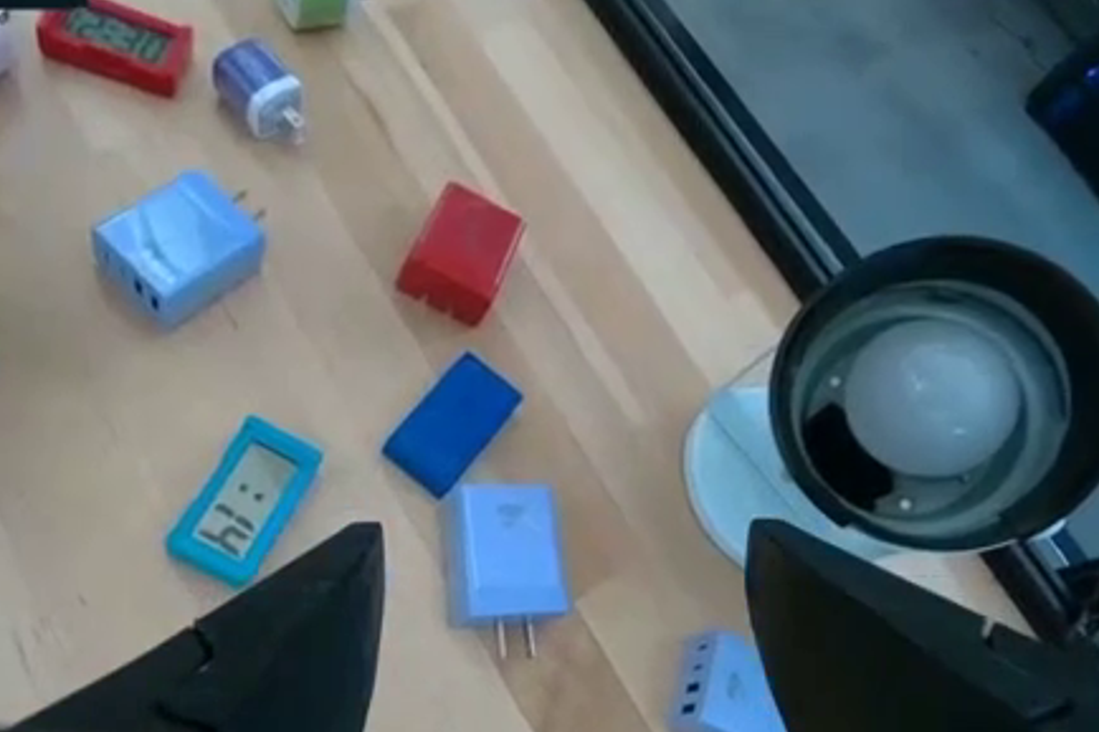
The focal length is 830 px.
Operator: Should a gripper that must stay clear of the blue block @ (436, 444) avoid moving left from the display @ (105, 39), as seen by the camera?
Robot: No
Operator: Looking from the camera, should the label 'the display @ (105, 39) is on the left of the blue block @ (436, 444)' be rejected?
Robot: No
